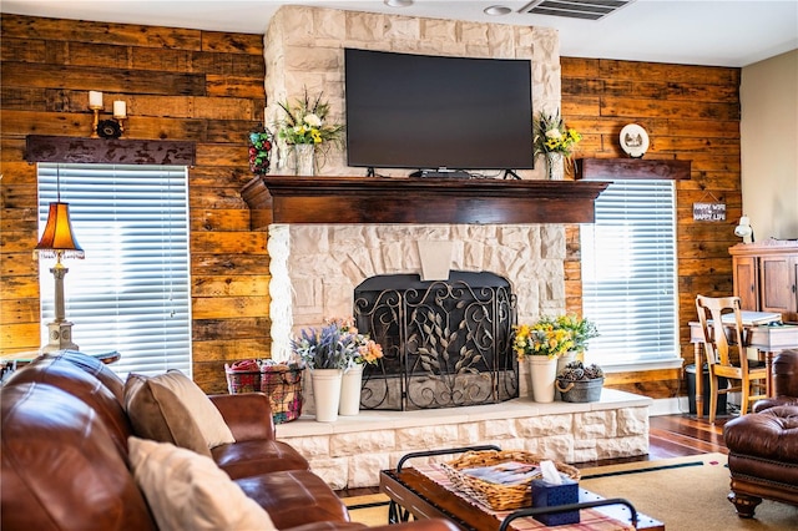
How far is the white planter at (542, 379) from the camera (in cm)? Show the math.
Endpoints: (542, 355), (538, 403)
Actual span ≈ 31.7 cm
Span in pixels = √((542 - 538)² + (403 - 355)²) = 48 px
Focal length ≈ 810 px
Depth = focal length · actual span / span in pixels = 810 · 31.7 / 48 = 534.9 cm
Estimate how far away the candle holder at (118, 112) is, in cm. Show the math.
Endpoints: (101, 91), (101, 138)
Actual span ≈ 30.9 cm
Span in pixels = 138 - 91 = 47 px
Depth = focal length · actual span / span in pixels = 810 · 30.9 / 47 = 532.5 cm
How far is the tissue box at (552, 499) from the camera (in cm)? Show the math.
Endpoints: (531, 501), (579, 501)
Actual span ≈ 16.2 cm
Span in pixels = 579 - 531 = 48 px
Depth = focal length · actual span / span in pixels = 810 · 16.2 / 48 = 273.4 cm
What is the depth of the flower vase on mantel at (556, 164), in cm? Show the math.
Endpoints: (554, 152), (555, 180)
Actual span ≈ 19.9 cm
Span in pixels = √((555 - 554)² + (180 - 152)²) = 28 px
Depth = focal length · actual span / span in pixels = 810 · 19.9 / 28 = 575.7 cm
